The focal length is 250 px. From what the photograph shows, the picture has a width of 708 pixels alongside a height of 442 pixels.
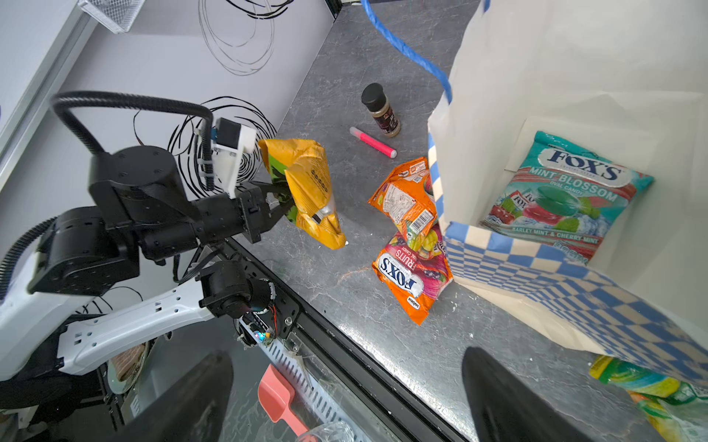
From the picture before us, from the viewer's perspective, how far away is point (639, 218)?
30.3cm

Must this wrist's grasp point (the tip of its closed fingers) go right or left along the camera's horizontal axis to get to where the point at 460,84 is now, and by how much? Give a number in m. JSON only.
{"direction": "right", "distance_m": 0.088}

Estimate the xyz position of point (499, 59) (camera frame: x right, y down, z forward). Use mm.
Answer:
(145, -141, 232)

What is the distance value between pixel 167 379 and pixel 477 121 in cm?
83.4

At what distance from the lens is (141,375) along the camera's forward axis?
67.4cm

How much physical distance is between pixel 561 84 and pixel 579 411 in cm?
37.5

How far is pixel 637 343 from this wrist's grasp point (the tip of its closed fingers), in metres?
0.190

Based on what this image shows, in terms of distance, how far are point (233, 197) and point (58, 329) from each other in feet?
1.052

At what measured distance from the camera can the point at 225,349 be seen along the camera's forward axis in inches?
22.02

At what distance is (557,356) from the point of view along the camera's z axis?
0.308m

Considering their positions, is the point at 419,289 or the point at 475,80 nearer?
the point at 475,80

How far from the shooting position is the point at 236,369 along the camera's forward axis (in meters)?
0.528

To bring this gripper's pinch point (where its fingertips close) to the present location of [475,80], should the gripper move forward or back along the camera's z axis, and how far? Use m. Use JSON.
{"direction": "forward", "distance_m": 0.115}

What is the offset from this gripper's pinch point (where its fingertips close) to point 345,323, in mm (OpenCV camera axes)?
(0, 128, 355)

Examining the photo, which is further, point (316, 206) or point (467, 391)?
point (316, 206)

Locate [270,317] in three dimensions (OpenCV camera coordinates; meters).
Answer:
(-0.158, 0.192, 0.515)

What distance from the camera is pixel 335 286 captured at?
18.86 inches

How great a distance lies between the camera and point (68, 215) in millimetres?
258

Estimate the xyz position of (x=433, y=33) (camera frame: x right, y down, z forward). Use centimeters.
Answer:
(19.2, -38.3, 54.5)

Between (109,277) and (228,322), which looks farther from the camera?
(228,322)

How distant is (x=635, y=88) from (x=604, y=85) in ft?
0.087

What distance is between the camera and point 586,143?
35.3 centimetres

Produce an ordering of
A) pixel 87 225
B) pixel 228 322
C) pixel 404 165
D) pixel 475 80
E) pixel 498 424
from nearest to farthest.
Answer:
pixel 498 424 → pixel 475 80 → pixel 87 225 → pixel 404 165 → pixel 228 322

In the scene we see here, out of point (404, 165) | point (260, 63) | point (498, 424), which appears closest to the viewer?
point (498, 424)

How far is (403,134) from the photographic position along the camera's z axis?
1.660 ft

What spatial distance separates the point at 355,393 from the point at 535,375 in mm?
256

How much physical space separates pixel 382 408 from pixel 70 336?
0.468 m
